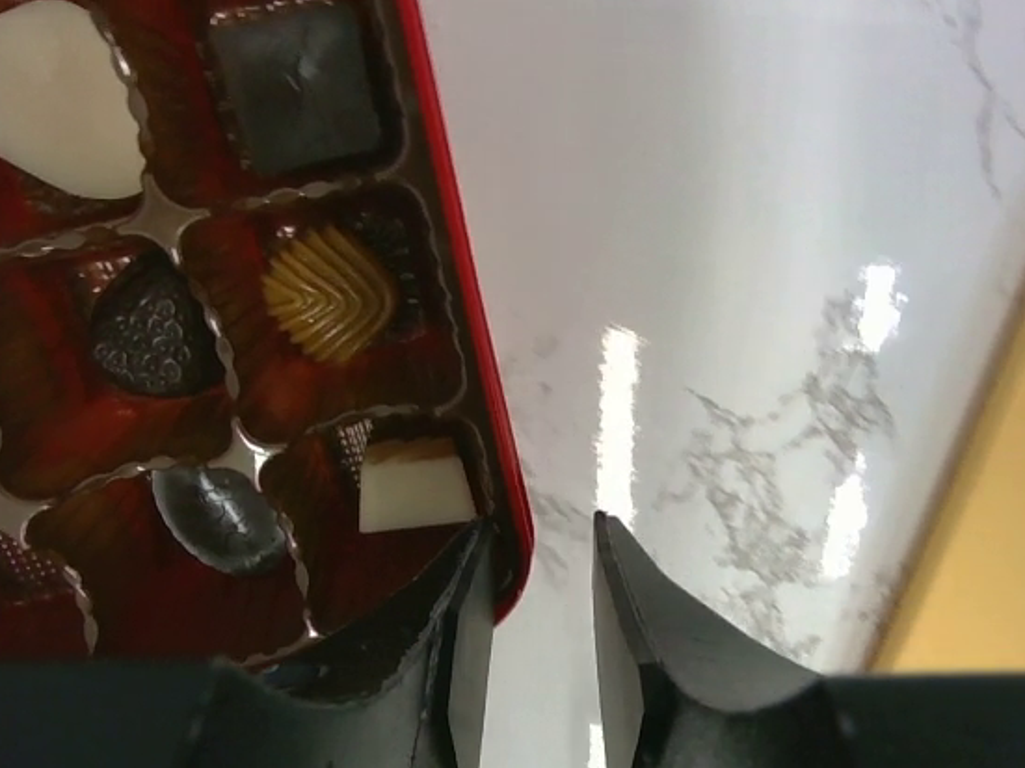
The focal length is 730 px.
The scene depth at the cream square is fourteen centimetres.
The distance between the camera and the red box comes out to twelve centimetres.
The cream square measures two centimetres across.
